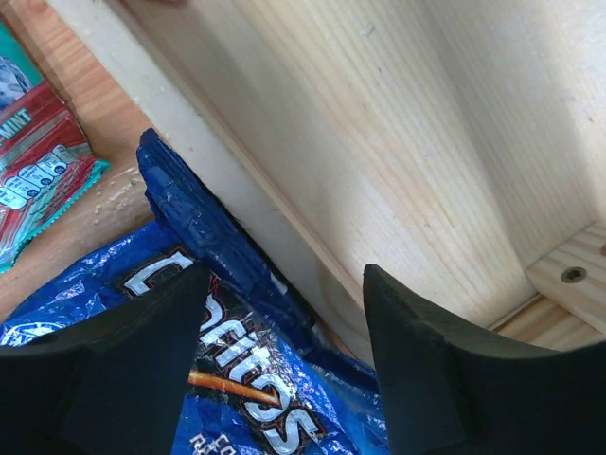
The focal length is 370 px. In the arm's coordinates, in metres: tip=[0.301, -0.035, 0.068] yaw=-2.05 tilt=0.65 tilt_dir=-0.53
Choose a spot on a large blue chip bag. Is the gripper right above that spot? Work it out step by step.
Large blue chip bag: pixel (272, 391)
Going straight down, the gripper lands at: (284, 273)
Gap right in the image ≈ -0.007 m
Gap up in the image ≈ -0.077 m
Image right, in the arm's axes = (cos(yaw), sin(yaw)) = (cos(-2.05), sin(-2.05)) = (-0.461, -0.887)
Image up, in the arm's axes = (-sin(yaw), cos(yaw)) = (0.887, -0.461)
Move = gap right * image right + gap up * image up = -0.007 * (-0.461, -0.887) + (-0.077) * (0.887, -0.461) = (-0.065, 0.042) m
Goal = tip + move = (0.301, -0.035) + (-0.065, 0.042) = (0.236, 0.007) m
Distance to move = sqrt((-0.065)^2 + 0.042^2) = 0.077 m
Lined up (within 0.02 m)? 0.077 >= 0.02, so no
